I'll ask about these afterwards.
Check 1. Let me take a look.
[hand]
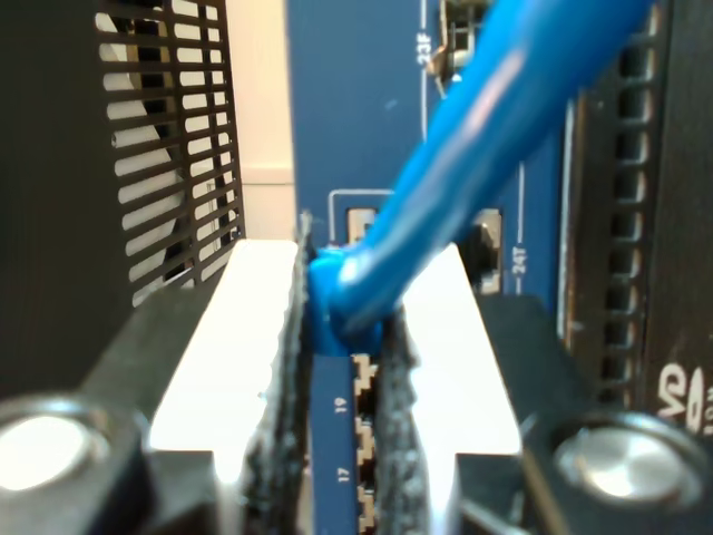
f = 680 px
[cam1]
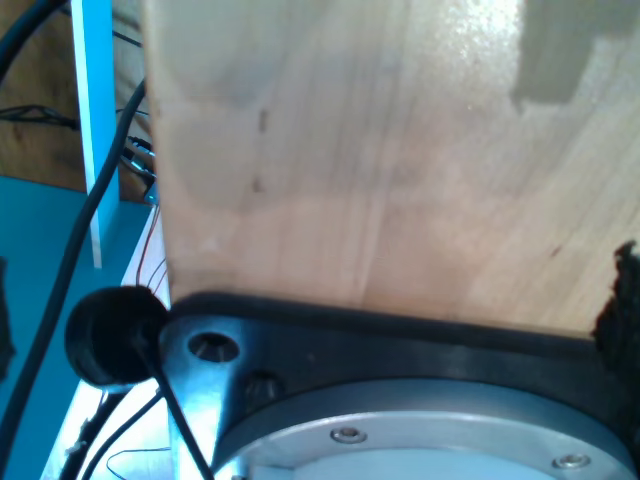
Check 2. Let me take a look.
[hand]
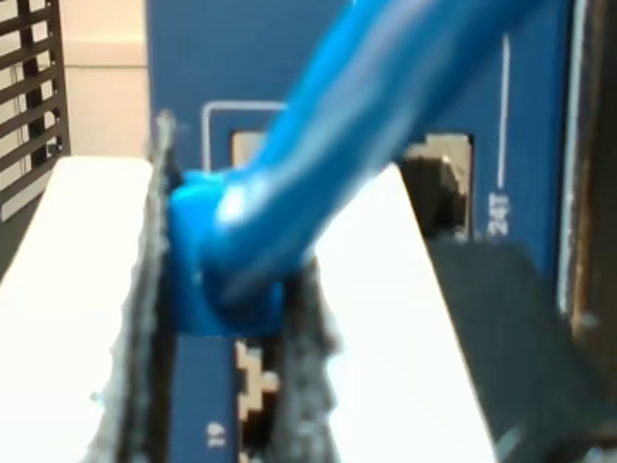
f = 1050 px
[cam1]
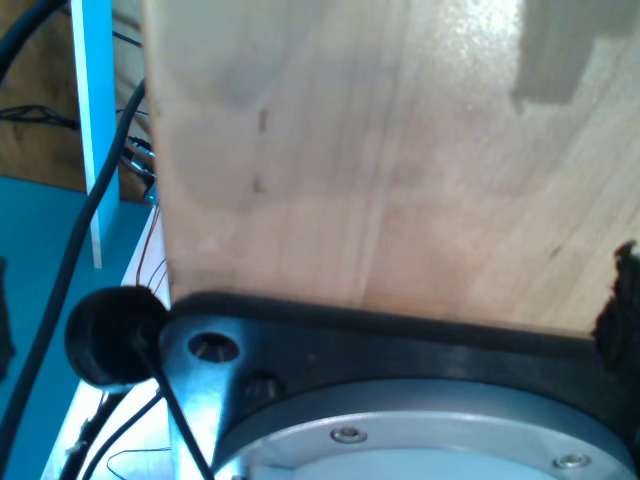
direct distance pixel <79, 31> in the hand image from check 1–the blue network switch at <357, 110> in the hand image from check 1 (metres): 0.263
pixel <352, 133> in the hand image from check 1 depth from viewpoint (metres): 0.115
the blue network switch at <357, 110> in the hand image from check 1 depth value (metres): 0.114
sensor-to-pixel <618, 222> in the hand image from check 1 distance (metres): 0.106
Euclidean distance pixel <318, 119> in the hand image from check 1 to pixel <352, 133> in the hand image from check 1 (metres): 0.006
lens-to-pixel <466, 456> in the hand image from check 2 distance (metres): 0.068
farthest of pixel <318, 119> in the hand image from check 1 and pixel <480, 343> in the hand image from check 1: pixel <318, 119> in the hand image from check 1
